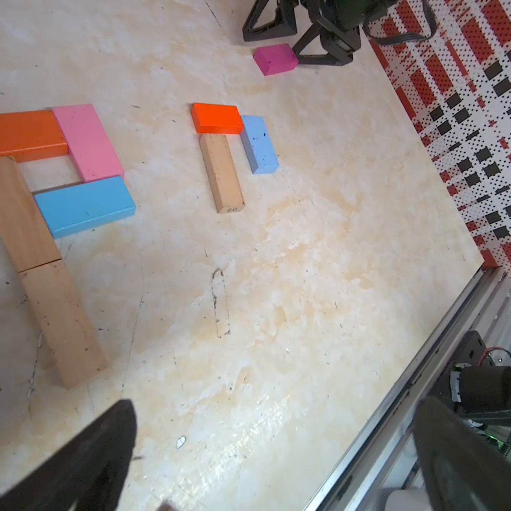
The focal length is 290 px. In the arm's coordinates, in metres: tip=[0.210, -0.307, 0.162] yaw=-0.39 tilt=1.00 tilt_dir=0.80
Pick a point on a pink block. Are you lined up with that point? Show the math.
Pink block: at (89, 141)
Going straight down, the gripper lands at: (175, 402)
Gap right in the picture: about -0.094 m
Gap up in the picture: about 0.173 m
Picture right, in the arm's axes = (cos(yaw), sin(yaw)) = (cos(-0.39), sin(-0.39)) = (0.925, -0.380)
Picture up, in the arm's axes = (-sin(yaw), cos(yaw)) = (0.380, 0.925)
Move = gap right * picture right + gap up * picture up = -0.094 * (0.925, -0.380) + 0.173 * (0.380, 0.925) = (-0.021, 0.196) m
New position = tip + move = (0.210, -0.307) + (-0.021, 0.196) = (0.189, -0.111) m
Distance to move = sqrt((-0.021)^2 + 0.196^2) = 0.197 m
Lined up (within 0.02 m)? 0.197 >= 0.02, so no
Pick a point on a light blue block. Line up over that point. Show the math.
Light blue block: at (84, 206)
Going straight down, the gripper lands at: (175, 402)
Gap right in the picture: about -0.085 m
Gap up in the picture: about 0.123 m
Picture right, in the arm's axes = (cos(yaw), sin(yaw)) = (cos(-0.39), sin(-0.39)) = (0.925, -0.380)
Picture up, in the arm's axes = (-sin(yaw), cos(yaw)) = (0.380, 0.925)
Move = gap right * picture right + gap up * picture up = -0.085 * (0.925, -0.380) + 0.123 * (0.380, 0.925) = (-0.032, 0.146) m
New position = tip + move = (0.210, -0.307) + (-0.032, 0.146) = (0.178, -0.161) m
Distance to move = sqrt((-0.032)^2 + 0.146^2) = 0.149 m
Lined up before moving (within 0.02 m)? 0.149 >= 0.02, so no
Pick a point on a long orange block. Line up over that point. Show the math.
Long orange block: at (5, 135)
Going straight down, the gripper lands at: (175, 402)
Gap right in the picture: about -0.140 m
Gap up in the picture: about 0.157 m
Picture right, in the arm's axes = (cos(yaw), sin(yaw)) = (cos(-0.39), sin(-0.39)) = (0.925, -0.380)
Picture up, in the arm's axes = (-sin(yaw), cos(yaw)) = (0.380, 0.925)
Move = gap right * picture right + gap up * picture up = -0.140 * (0.925, -0.380) + 0.157 * (0.380, 0.925) = (-0.070, 0.198) m
New position = tip + move = (0.210, -0.307) + (-0.070, 0.198) = (0.140, -0.109) m
Distance to move = sqrt((-0.070)^2 + 0.198^2) = 0.210 m
Lined up before moving (within 0.02 m)? 0.210 >= 0.02, so no
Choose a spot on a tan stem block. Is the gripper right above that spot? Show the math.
Tan stem block: at (224, 173)
Going straight down, the gripper lands at: (175, 402)
Gap right in the picture: about 0.017 m
Gap up in the picture: about 0.188 m
Picture right, in the arm's axes = (cos(yaw), sin(yaw)) = (cos(-0.39), sin(-0.39)) = (0.925, -0.380)
Picture up, in the arm's axes = (-sin(yaw), cos(yaw)) = (0.380, 0.925)
Move = gap right * picture right + gap up * picture up = 0.017 * (0.925, -0.380) + 0.188 * (0.380, 0.925) = (0.087, 0.167) m
New position = tip + move = (0.210, -0.307) + (0.087, 0.167) = (0.297, -0.140) m
Distance to move = sqrt(0.087^2 + 0.167^2) = 0.188 m
Lined up (within 0.02 m)? 0.188 >= 0.02, so no
